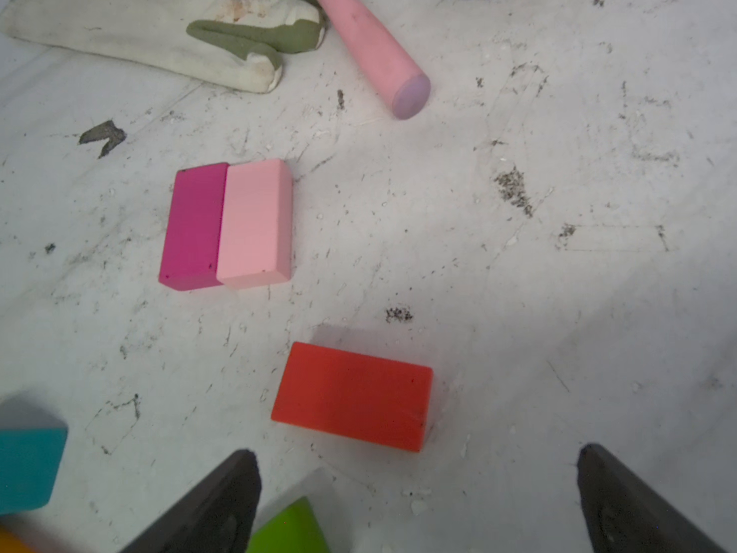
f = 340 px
1. Would a line sliding down from the top of the photo reach the thick pink handle before the pink block at [255, 258]?
yes
2. Sideways bump of the pink block at [255, 258] with the gripper: leading edge is right or left, camera view?
left
3. A caption banner slides in from one edge of the photo. From which edge, bottom or top, must it come to cover the red block at [355, 396] before the pink block at [255, 258]?
bottom
4. If the teal block at [15, 464] and the thick pink handle are sorted by x with reverse=False, which ends up last, the teal block at [15, 464] or the thick pink handle?
the thick pink handle
5. Compared with the pink block at [255, 258], which side edge of the frame is the teal block at [15, 464] closer to, right or left?
left
